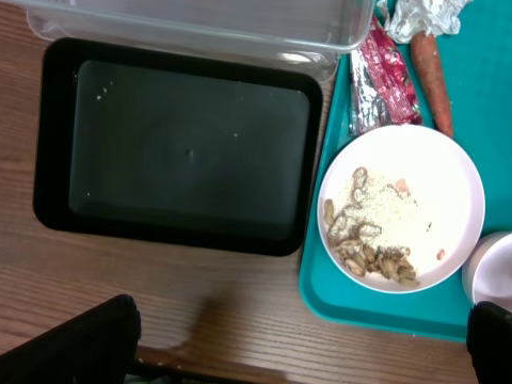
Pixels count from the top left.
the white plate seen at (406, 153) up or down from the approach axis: down
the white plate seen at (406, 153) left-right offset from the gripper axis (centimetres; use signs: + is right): 11.3
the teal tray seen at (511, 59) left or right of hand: right
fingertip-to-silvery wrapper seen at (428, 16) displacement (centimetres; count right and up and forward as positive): 12.5, 7.9, 32.2
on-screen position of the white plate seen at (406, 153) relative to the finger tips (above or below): above
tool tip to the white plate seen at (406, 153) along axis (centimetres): 29.3
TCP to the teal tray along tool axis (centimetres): 34.6
